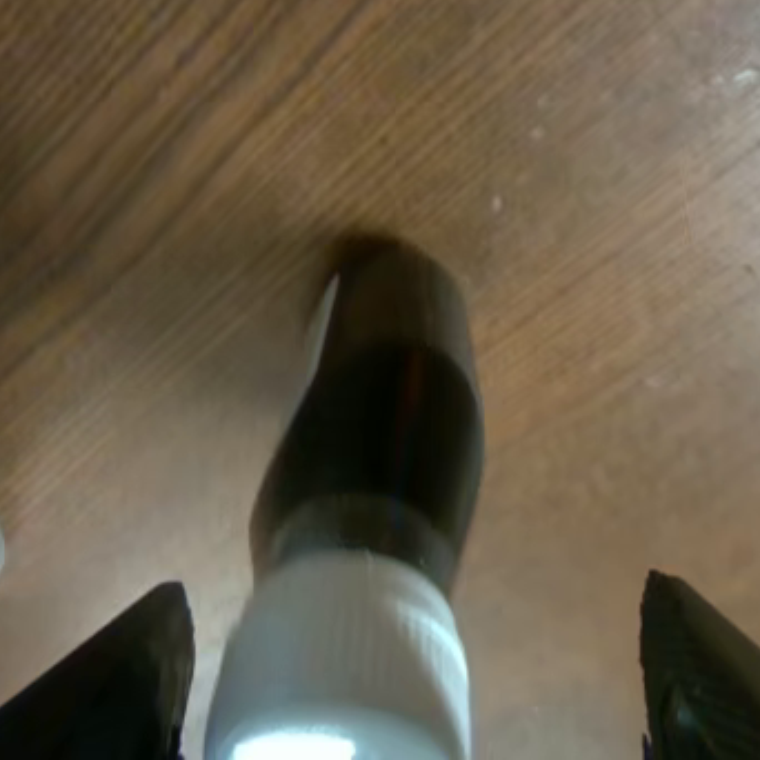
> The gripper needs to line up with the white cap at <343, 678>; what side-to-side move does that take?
Left 4 millimeters
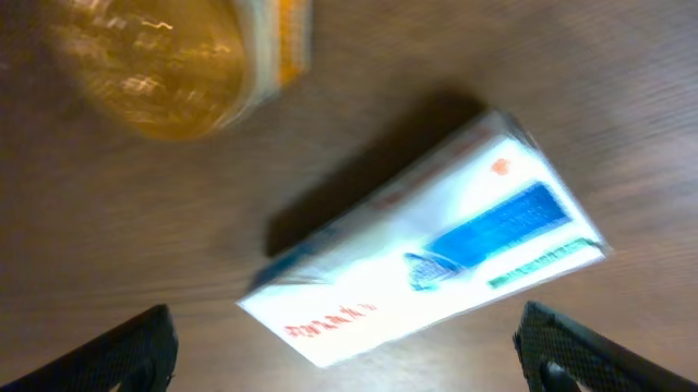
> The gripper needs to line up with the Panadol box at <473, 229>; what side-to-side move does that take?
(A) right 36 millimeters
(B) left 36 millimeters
(A) right 36 millimeters
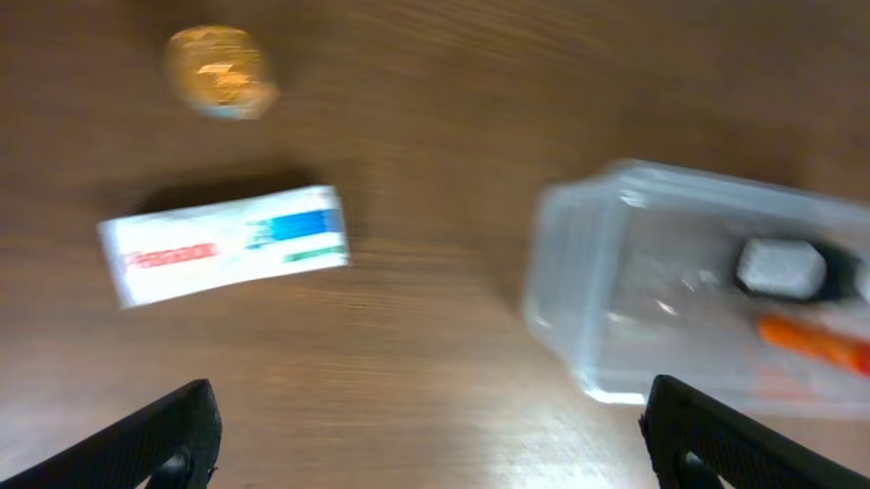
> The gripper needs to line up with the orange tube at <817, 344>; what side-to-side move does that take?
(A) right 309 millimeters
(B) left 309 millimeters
(A) right 309 millimeters
